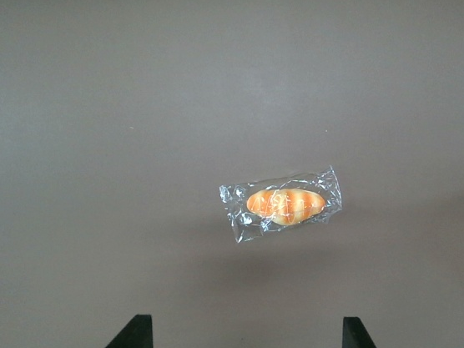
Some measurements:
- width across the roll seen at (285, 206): 6.3 centimetres
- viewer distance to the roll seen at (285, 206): 53.4 centimetres
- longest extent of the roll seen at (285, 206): 13.0 centimetres
